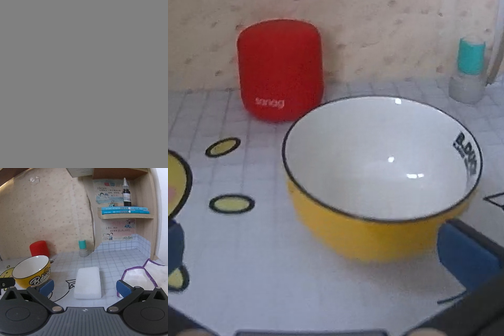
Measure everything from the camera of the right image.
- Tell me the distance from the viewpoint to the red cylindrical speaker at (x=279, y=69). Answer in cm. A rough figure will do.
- Depth: 33 centimeters.
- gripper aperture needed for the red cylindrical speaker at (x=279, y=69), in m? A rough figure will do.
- I'd put it at 0.08 meters.
